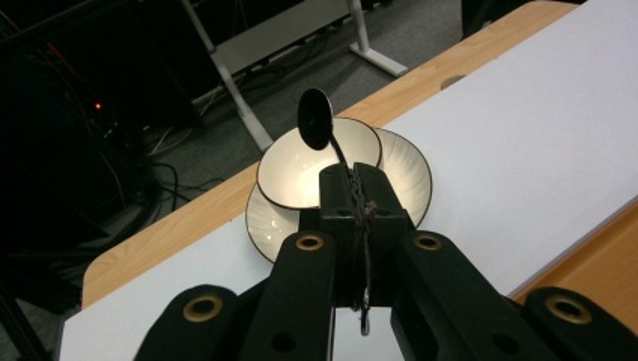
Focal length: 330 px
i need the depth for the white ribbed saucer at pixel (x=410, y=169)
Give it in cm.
Close to 31.5 centimetres.
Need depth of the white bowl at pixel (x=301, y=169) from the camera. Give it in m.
That's 0.328 metres.
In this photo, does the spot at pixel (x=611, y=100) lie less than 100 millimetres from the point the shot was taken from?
no
